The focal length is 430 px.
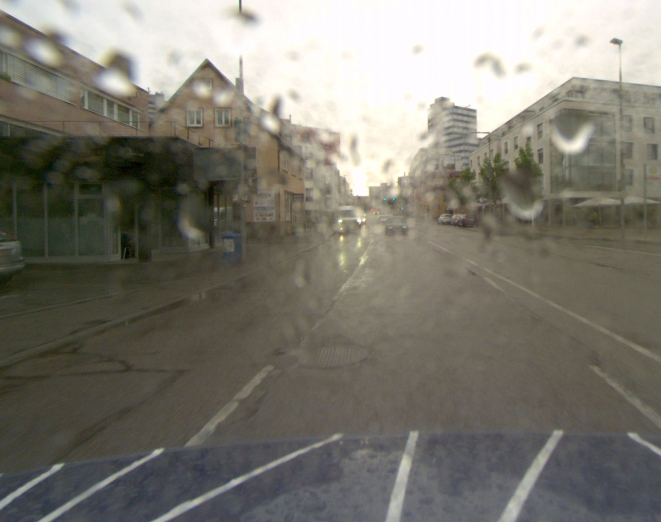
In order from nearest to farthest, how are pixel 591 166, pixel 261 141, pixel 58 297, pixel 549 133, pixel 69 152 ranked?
pixel 58 297, pixel 69 152, pixel 261 141, pixel 591 166, pixel 549 133

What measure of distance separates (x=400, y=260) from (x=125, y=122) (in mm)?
20419

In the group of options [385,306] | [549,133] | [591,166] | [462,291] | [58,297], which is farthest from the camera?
[549,133]

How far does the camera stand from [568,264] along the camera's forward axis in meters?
12.6

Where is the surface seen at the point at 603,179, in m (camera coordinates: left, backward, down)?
(-30.96, -42.59, -9.01)

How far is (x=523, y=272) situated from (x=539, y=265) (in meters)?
1.50

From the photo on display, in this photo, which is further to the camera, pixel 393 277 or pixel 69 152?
pixel 69 152

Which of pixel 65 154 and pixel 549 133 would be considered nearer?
pixel 65 154

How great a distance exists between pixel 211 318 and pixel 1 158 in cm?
1248

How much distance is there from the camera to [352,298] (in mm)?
9123

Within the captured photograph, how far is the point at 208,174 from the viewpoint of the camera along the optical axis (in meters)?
16.3

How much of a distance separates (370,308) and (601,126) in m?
48.1

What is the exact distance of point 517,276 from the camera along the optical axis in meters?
10.7

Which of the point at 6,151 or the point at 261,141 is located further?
the point at 261,141

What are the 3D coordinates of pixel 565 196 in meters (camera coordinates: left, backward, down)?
(-24.64, -40.27, -6.55)

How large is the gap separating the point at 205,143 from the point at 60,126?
36.8 feet

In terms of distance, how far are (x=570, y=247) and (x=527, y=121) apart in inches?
1550

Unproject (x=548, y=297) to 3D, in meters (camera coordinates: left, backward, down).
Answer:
(-4.41, -8.00, 0.76)

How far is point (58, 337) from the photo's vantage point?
7.66 m

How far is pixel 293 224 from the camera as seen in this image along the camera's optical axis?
3696 centimetres

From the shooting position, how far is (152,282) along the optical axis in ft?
42.0

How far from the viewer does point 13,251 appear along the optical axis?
37.4 feet

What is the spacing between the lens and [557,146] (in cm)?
4141
